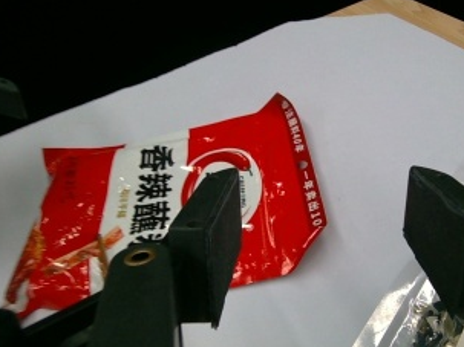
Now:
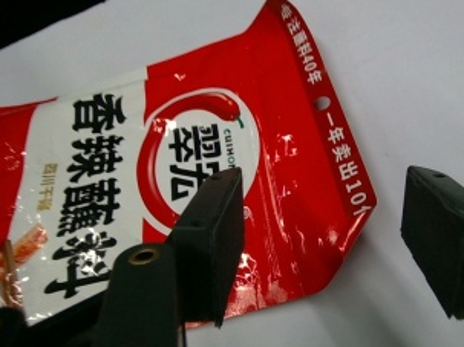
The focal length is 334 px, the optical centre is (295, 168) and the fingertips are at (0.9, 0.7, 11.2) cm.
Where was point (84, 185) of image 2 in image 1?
[147, 204]
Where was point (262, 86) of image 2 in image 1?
[266, 150]
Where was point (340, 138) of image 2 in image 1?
[311, 186]
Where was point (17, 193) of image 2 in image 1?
[104, 205]
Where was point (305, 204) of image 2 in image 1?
[286, 224]
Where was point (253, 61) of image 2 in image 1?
[261, 133]
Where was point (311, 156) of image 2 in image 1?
[292, 196]
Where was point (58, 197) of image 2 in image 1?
[130, 210]
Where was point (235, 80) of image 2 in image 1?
[248, 144]
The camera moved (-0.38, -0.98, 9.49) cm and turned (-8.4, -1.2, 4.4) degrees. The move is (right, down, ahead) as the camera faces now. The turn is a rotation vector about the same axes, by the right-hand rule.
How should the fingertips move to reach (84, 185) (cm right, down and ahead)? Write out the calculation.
Match in image 1: (147, 204)
Lens distortion: small
With the camera's turn undone = (147, 204) rotated by (8.4, 1.2, -4.4) degrees = (158, 166)
Disparity in x = 158 - 84 = 74 px
Pixels from centre = 158 - 295 = -137 px
Depth = (focal length * move right - pixels from centre * move ahead) / disparity = (334 * (-0.38) - (-137) * 9.49) / 74 = (-126.92 - (-1300.13)) / 74 = 1173.21 / 74 = 15.9 cm
Right of the camera = (x - centre x) * depth / focal length = (84 - 295) * 15.9 / 334 = -10.0 cm
Down from the camera = (y - centre y) * depth / focal length = (185 - 168) * 15.9 / 334 = 0.8 cm
From the fingertips = (right, down, depth) - fingertips = (-10.0, 0.8, 15.9) - (0.9, 0.7, 11.2) = (-10.9, 0.1, 4.7) cm
Is that point where the fingertips would close? no
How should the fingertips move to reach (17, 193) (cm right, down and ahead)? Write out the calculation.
Match in image 1: (104, 205)
Lens distortion: small
With the camera's turn undone = (104, 205) rotated by (8.4, 1.2, -4.4) degrees = (116, 170)
Disparity in x = 116 - 17 = 99 px
Pixels from centre = 116 - 295 = -179 px
Depth = (focal length * move right - pixels from centre * move ahead) / disparity = (334 * (-0.38) - (-179) * 9.49) / 99 = (-126.92 - (-1698.71)) / 99 = 1571.79 / 99 = 15.9 cm
Right of the camera: about -13.4 cm
Down from the camera: about 1.2 cm
From the fingertips = (right, down, depth) - fingertips = (-13.4, 1.2, 15.9) - (0.9, 0.7, 11.2) = (-14.3, 0.5, 4.7) cm
Is that point where the fingertips would close? no
